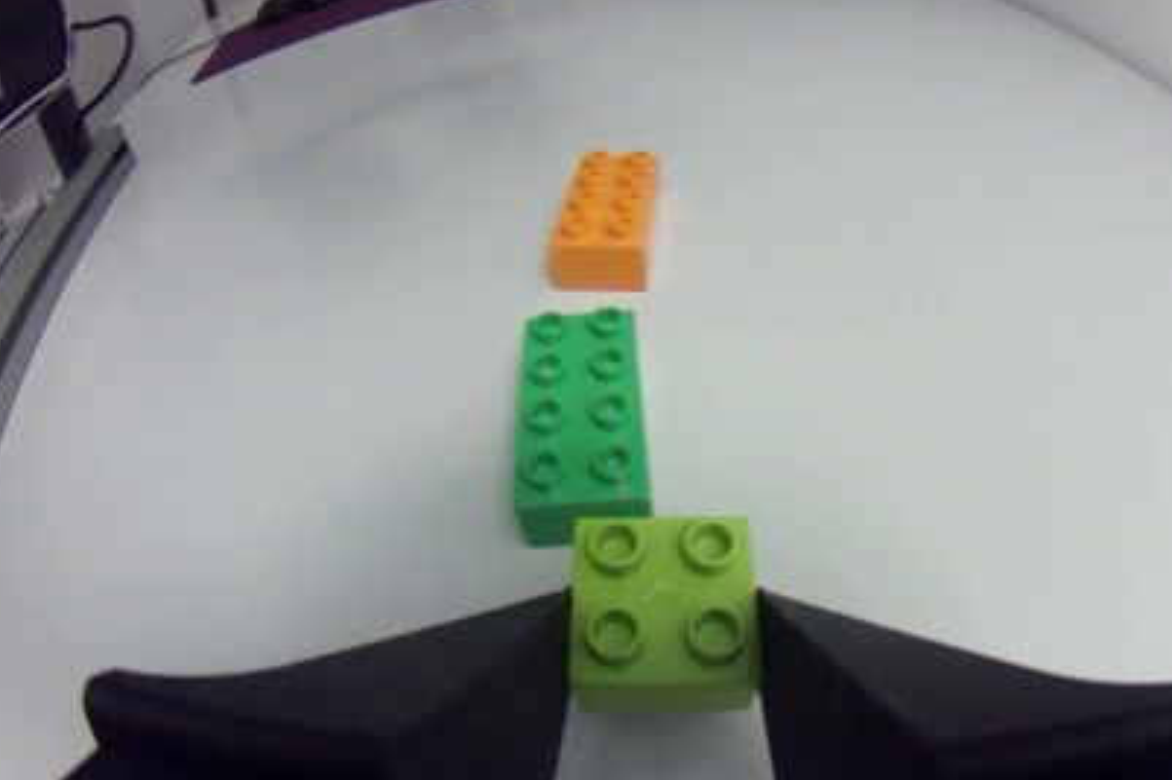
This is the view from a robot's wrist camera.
Is the measured width of the orange brick at (x=606, y=214) above 10mm? yes
With the green brick at (x=664, y=617) as the destination, does the orange brick at (x=606, y=214) travel closer to the camera or farther from the camera? closer
To reach the green brick at (x=664, y=617), which vertical direction in the picture must the orange brick at (x=606, y=214) travel? down
